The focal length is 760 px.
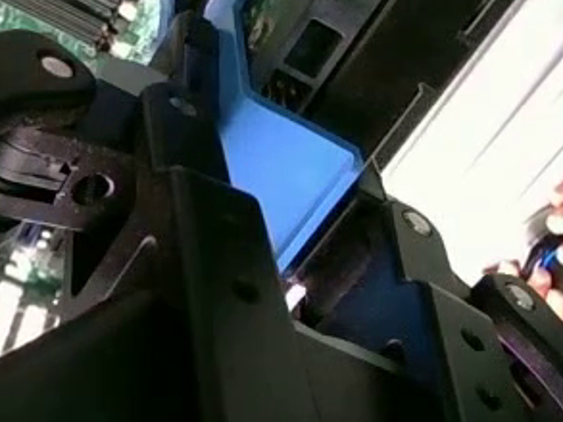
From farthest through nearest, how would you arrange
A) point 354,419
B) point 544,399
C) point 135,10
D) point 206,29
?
point 135,10 → point 206,29 → point 544,399 → point 354,419

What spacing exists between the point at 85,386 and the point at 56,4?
1.116 feet

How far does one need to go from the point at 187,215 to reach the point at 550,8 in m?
0.38

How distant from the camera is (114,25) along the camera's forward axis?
0.38 meters

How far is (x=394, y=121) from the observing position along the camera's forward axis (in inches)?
5.32

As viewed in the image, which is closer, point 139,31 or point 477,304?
point 477,304

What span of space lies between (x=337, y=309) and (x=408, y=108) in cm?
3.7

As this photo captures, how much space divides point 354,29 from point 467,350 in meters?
0.06

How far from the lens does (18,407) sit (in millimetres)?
66

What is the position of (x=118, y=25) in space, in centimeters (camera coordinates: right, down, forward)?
(-8.5, -9.6, 38.3)

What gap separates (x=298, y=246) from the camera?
13.5 centimetres

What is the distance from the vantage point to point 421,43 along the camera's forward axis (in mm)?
128

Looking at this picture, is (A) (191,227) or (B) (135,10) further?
(B) (135,10)

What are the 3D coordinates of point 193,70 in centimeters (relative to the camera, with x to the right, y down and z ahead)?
(-1.6, -2.6, 13.8)

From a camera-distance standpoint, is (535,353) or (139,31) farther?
(139,31)

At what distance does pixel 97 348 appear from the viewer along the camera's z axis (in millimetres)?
76

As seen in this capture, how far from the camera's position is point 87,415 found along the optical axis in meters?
0.07

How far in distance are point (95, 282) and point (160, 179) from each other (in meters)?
0.02

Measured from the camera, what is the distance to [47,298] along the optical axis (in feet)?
1.60

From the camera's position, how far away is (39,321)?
467 millimetres

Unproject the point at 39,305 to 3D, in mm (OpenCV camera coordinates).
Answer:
(-154, 60, 477)

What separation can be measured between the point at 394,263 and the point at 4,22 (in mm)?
330

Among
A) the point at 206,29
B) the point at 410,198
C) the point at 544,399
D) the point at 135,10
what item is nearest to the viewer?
the point at 544,399
